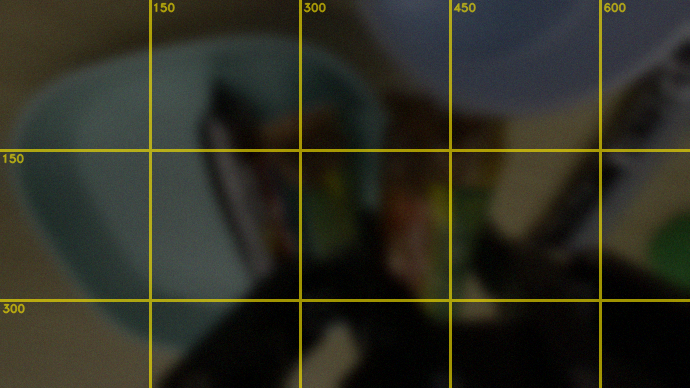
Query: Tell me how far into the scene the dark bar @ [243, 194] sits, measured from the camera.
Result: Around 196 millimetres.
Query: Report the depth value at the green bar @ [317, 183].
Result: Around 197 millimetres.
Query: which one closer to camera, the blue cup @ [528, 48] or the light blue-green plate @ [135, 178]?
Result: The blue cup.
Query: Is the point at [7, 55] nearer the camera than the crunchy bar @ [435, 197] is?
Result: No.
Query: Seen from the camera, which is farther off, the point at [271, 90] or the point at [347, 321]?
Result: The point at [271, 90].
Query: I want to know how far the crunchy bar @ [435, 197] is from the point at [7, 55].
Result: Around 208 millimetres.
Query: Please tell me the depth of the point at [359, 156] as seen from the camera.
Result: Around 218 millimetres.
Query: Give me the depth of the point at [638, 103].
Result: Around 218 millimetres.
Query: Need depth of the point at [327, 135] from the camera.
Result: Around 197 millimetres.
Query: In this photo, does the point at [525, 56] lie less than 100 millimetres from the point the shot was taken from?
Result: No.
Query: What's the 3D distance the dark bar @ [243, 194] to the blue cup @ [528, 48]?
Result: Around 138 millimetres.
